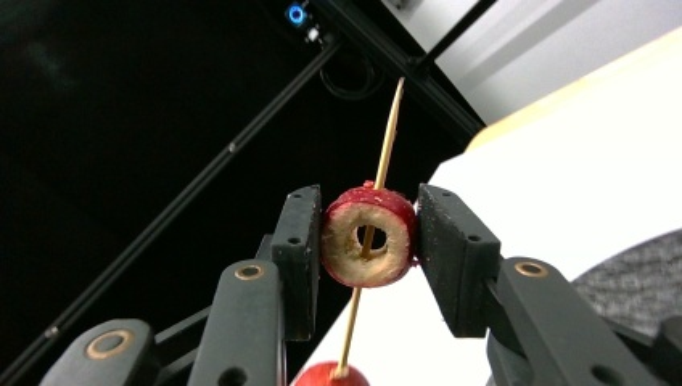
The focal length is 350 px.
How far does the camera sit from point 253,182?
4.189ft

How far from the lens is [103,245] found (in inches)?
42.87

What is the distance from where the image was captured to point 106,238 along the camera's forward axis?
3.587ft

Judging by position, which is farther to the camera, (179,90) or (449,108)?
(449,108)

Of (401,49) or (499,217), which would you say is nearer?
(499,217)

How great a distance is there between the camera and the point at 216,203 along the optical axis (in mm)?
1218

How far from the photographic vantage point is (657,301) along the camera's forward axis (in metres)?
0.147

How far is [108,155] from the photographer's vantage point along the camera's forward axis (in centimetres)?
112.5

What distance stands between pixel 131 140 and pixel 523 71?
4.932 feet

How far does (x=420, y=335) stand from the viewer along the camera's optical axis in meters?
0.295

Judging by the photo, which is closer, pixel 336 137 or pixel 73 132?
pixel 73 132

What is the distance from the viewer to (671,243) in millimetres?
152

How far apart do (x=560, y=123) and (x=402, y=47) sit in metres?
1.168

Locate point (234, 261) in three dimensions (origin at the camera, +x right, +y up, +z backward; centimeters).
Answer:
(-37.2, -24.0, -122.1)

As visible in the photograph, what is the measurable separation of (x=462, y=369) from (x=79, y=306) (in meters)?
1.175

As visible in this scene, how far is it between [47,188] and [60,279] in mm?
276

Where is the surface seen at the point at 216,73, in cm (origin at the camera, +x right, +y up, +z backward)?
(-45.6, 43.9, -128.1)
